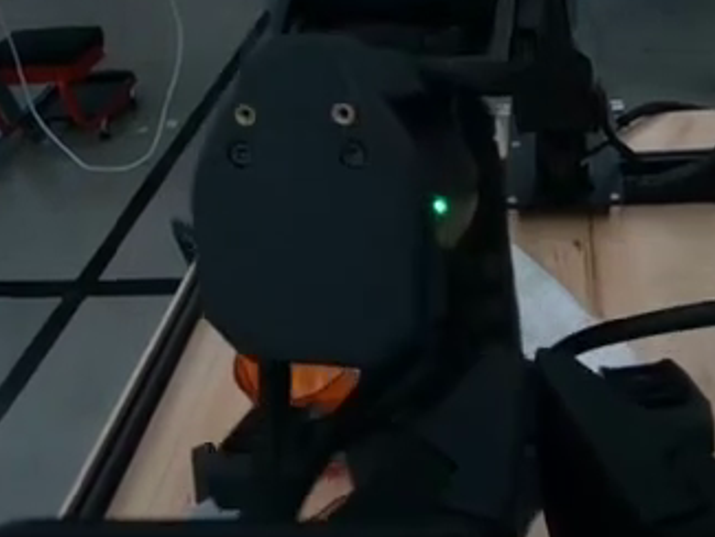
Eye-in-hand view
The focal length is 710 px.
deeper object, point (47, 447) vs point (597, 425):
point (47, 447)
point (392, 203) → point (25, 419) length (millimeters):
1975
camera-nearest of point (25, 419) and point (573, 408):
point (573, 408)
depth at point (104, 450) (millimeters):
631
